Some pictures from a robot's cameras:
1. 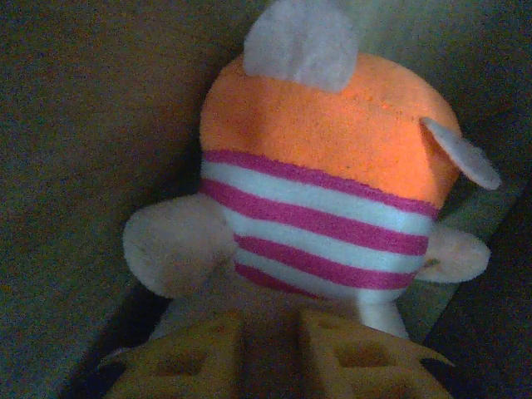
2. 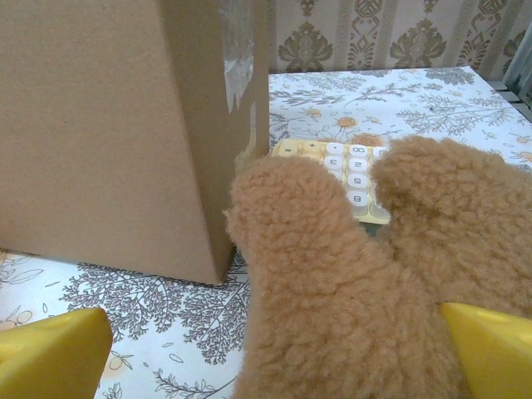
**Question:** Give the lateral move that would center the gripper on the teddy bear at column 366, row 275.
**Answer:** Right: 1.0 inches.

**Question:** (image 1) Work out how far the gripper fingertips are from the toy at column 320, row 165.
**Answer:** 1.9 inches.

